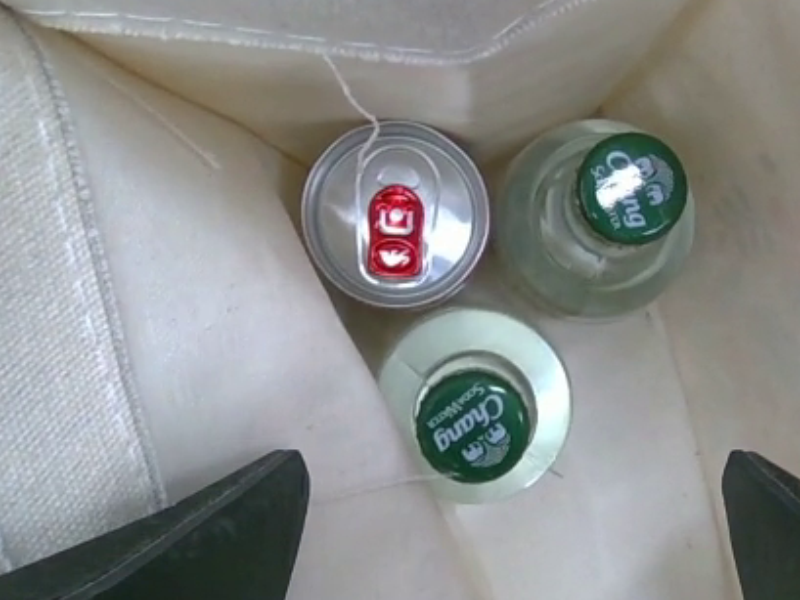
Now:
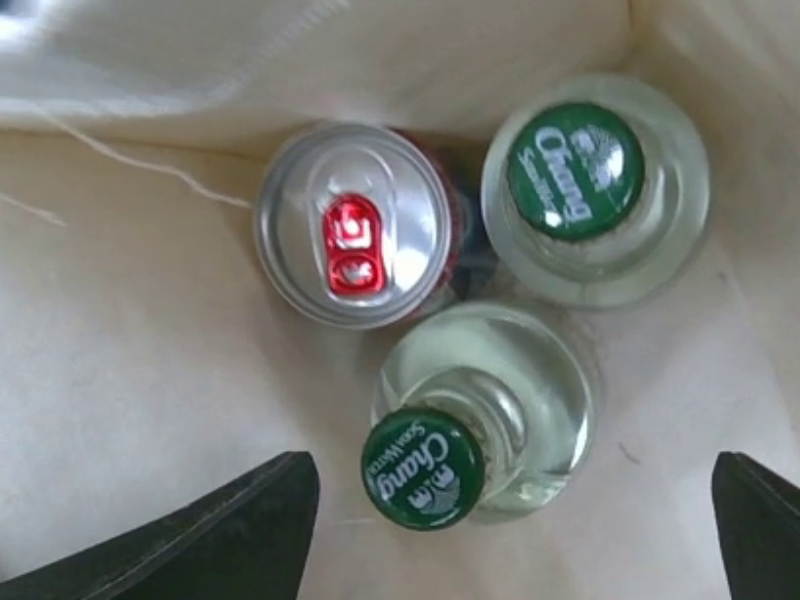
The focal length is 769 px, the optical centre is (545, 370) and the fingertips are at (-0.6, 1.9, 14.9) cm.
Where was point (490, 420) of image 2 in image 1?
[528, 393]
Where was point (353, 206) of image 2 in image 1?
[400, 197]
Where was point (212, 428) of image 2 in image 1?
[316, 367]
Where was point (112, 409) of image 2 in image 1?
[251, 337]
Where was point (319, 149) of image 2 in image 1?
[375, 143]
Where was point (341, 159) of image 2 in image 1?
[392, 155]
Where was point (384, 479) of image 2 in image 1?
[441, 433]
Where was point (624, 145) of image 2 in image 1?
[676, 172]
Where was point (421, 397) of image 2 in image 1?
[469, 366]
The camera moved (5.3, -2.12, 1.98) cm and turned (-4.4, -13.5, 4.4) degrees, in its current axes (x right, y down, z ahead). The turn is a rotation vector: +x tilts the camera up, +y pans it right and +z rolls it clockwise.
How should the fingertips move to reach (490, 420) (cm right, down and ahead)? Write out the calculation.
In image 1: (528, 393)
Lens distortion: small
With the camera's turn undone = (528, 393) rotated by (4.4, 13.5, -4.4) degrees = (711, 328)
Parallax in x = 711 − 490 = 221 px
Pixels from centre = 711 − 545 = 166 px
Depth = (focal length × move right − pixels from centre × move ahead) ÷ parallax = (769 × 5.3 − 166 × 1.98) ÷ 221 = (4075.7 − 328.68) ÷ 221 = 3747.02 ÷ 221 = 17.0 cm
Right of the camera = (x − centre x) × depth ÷ focal length = (490 − 545) × 17.0 ÷ 769 = -1.2 cm
Down from the camera = (y − centre y) × depth ÷ focal length = (420 − 370) × 17.0 ÷ 769 = 1.1 cm
Offset = (right, down, depth) − fingertips = (-1.2, 1.1, 17.0) − (-0.6, 1.9, 14.9) = (-0.6, -0.8, 2.1) cm
Between the fingers? no
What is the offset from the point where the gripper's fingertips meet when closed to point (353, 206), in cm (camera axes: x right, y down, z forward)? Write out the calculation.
In image 1: (400, 197)
Lens distortion: small
With the camera's turn undone = (400, 197) rotated by (4.4, 13.5, -4.4) degrees = (567, 142)
Parallax in x = 567 − 353 = 214 px
Pixels from centre = 567 − 545 = 22 px
Depth = (focal length × move right − pixels from centre × move ahead) ÷ parallax = (769 × 5.3 − 22 × 1.98) ÷ 214 = (4075.7 − 43.56) ÷ 214 = 4032.14 ÷ 214 = 18.8 cm
Right of the camera = (x − centre x) × depth ÷ focal length = (353 − 545) × 18.8 ÷ 769 = -4.7 cm
Down from the camera = (y − centre y) × depth ÷ focal length = (206 − 370) × 18.8 ÷ 769 = -4.0 cm
Offset = (right, down, depth) − fingertips = (-4.7, -4.0, 18.8) − (-0.6, 1.9, 14.9) = (-4.1, -5.9, 3.9) cm
Between the fingers? no
